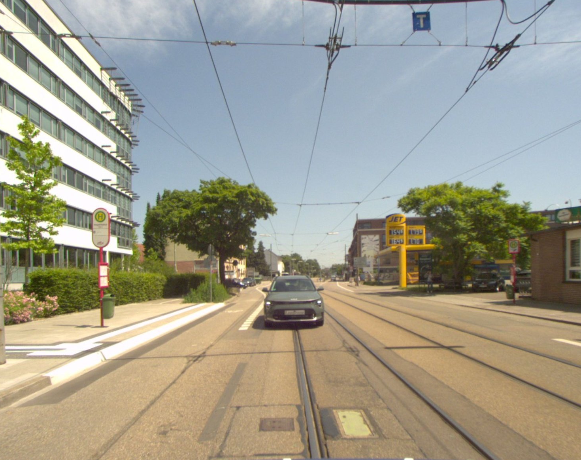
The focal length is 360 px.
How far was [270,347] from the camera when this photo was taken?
823 centimetres

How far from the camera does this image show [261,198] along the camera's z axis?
2902cm

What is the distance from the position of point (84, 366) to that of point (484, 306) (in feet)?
61.9

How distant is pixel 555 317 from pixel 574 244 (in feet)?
13.8

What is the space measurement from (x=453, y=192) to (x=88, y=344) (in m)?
29.0

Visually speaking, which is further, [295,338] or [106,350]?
[295,338]

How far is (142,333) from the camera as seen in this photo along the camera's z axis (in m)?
10.2

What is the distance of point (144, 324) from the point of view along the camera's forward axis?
39.9 ft

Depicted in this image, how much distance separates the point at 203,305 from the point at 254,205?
996 cm

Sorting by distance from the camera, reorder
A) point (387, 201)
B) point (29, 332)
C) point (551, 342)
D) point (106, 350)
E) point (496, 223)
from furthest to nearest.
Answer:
point (496, 223), point (387, 201), point (29, 332), point (551, 342), point (106, 350)

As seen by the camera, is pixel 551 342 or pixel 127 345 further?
pixel 551 342

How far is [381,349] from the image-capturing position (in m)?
8.15

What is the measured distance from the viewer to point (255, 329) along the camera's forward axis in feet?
36.8

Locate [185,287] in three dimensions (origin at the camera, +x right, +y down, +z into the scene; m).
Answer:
(-8.99, 4.92, 29.97)

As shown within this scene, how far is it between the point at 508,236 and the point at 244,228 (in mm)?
19640

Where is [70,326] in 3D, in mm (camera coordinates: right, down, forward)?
(-7375, 3209, 11586)

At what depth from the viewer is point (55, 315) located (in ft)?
43.7

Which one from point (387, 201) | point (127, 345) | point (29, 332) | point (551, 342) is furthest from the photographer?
point (387, 201)

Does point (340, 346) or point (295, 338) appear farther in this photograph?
point (295, 338)

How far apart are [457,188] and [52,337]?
30768 mm

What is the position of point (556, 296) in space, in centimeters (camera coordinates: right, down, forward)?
(1223, 311, 1645)

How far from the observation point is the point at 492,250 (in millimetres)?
31656

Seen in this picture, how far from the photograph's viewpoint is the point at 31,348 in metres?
8.07
